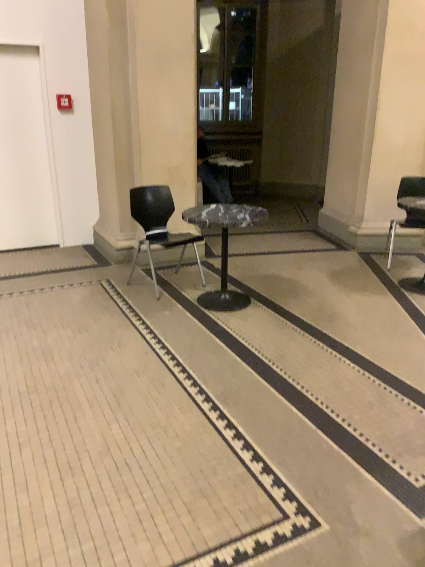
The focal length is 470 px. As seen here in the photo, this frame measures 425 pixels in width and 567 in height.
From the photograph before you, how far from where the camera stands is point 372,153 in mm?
4914

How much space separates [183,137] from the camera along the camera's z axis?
174 inches

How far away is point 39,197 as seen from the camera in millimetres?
4961

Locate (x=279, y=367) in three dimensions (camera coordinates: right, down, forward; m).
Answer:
(0.39, 0.53, 2.75)

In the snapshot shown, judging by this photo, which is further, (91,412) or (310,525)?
(91,412)

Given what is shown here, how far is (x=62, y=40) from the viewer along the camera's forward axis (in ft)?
15.1

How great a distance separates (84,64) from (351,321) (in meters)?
3.61

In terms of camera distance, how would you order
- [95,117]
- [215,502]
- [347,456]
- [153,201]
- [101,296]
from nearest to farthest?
1. [215,502]
2. [347,456]
3. [101,296]
4. [153,201]
5. [95,117]

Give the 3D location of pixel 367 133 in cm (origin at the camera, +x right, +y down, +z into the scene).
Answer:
(161, -149, 488)

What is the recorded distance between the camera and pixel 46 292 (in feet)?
12.6

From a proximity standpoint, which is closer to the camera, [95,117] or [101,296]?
[101,296]

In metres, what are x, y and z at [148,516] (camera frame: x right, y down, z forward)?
(-0.23, 0.88, 1.74)

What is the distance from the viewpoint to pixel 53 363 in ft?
9.18

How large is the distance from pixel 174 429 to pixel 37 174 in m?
3.62

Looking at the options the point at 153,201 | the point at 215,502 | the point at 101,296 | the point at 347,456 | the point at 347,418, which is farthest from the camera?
the point at 153,201

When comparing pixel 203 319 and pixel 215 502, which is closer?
pixel 215 502

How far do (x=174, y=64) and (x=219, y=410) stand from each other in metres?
3.17

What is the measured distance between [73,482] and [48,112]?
396cm

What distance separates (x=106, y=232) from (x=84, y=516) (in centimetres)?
326

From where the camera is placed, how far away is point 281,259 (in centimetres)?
466

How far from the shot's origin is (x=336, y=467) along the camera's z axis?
1.98 meters

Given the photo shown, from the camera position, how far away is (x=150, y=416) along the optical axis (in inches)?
90.7

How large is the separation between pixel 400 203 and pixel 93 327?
309 centimetres
